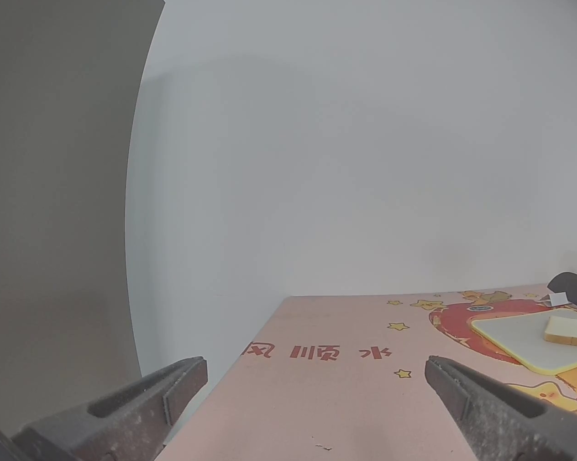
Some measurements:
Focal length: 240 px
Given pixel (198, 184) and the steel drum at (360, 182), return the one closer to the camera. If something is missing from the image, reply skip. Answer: skip
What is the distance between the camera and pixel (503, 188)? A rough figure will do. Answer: about 54 cm
